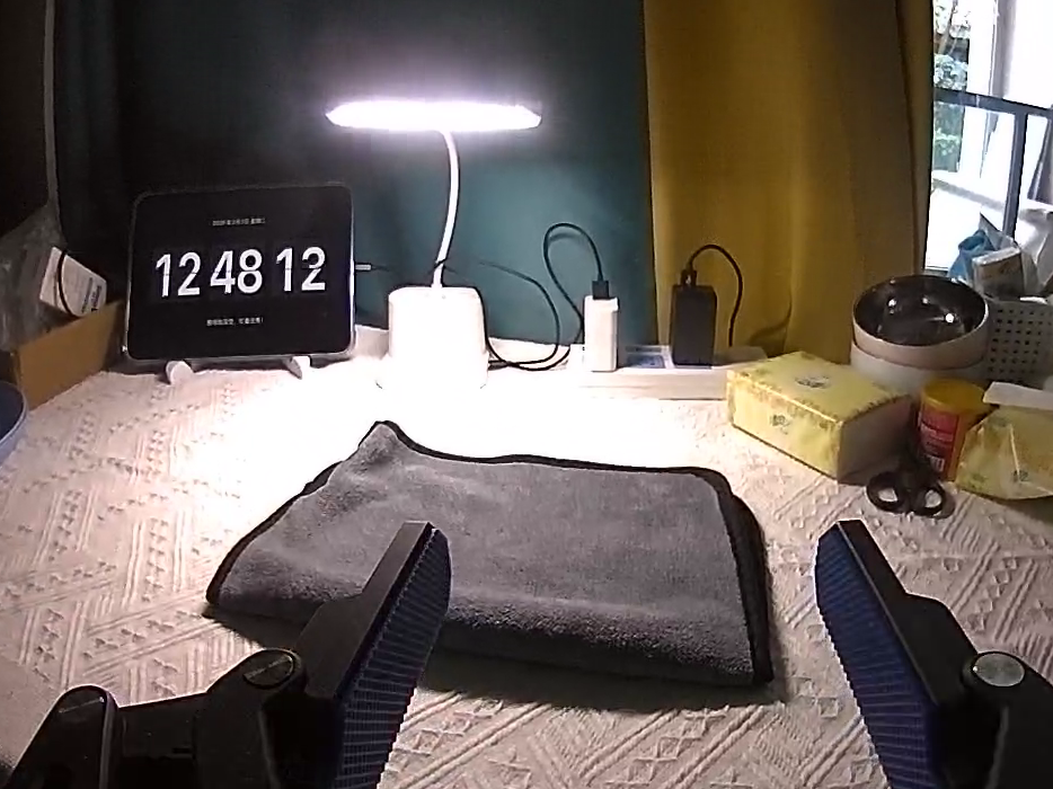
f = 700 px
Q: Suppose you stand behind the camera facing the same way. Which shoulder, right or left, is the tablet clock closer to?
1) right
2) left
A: 2
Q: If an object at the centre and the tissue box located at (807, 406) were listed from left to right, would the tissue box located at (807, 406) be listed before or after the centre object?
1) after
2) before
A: 1
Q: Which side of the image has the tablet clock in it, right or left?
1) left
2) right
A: 1
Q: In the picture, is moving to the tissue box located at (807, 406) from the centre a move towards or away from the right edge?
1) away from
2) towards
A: 2
